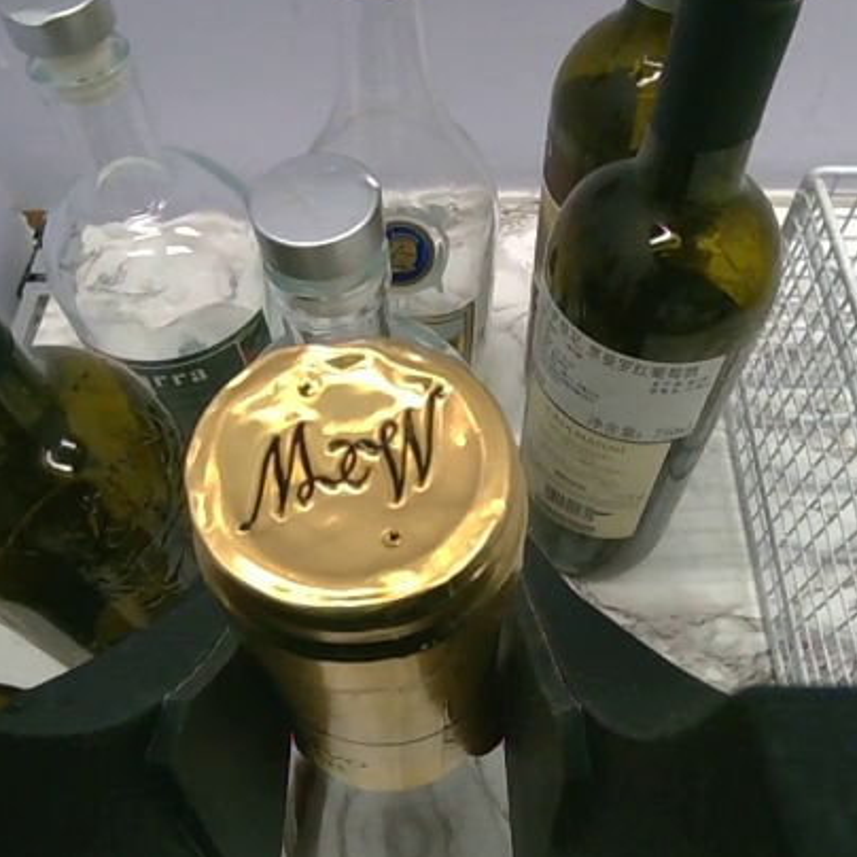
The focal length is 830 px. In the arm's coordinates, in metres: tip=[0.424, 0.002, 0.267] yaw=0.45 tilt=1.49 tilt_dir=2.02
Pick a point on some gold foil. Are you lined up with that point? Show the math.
Gold foil: pixel (359, 501)
Where the gripper would land if it went straight down: (435, 820)
Error right in the image: about -0.001 m
Error up in the image: about -0.027 m, after correcting for the viewing angle (in raw pixels, the point is above the landing spot)
Image right, in the arm's axes = (cos(yaw), sin(yaw)) = (cos(0.45), sin(0.45)) = (0.900, 0.435)
Image up, in the arm's axes = (-sin(yaw), cos(yaw)) = (-0.435, 0.900)
Move = error right * image right + error up * image up = -0.001 * (0.900, 0.435) + (-0.027) * (-0.435, 0.900) = (0.011, -0.025) m
New position = tip + move = (0.424, 0.002) + (0.011, -0.025) = (0.435, -0.023) m
Length of the move = sqrt(0.011^2 + (-0.025)^2) = 0.027 m
Lined up (within 0.02 m)? 0.027 >= 0.02, so no
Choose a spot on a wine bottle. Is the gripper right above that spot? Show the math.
Wine bottle: pixel (147, 247)
Where the gripper would land if it went straight down: (435, 820)
Error right in the image: about -0.110 m
Error up in the image: about 0.177 m
Image right, in the arm's axes = (cos(yaw), sin(yaw)) = (cos(0.45), sin(0.45)) = (0.900, 0.435)
Image up, in the arm's axes = (-sin(yaw), cos(yaw)) = (-0.435, 0.900)
Move = error right * image right + error up * image up = -0.110 * (0.900, 0.435) + 0.177 * (-0.435, 0.900) = (-0.176, 0.111) m
New position = tip + move = (0.424, 0.002) + (-0.176, 0.111) = (0.248, 0.113) m
Length of the move = sqrt((-0.176)^2 + 0.111^2) = 0.208 m
Lined up (within 0.02 m)? 0.208 >= 0.02, so no
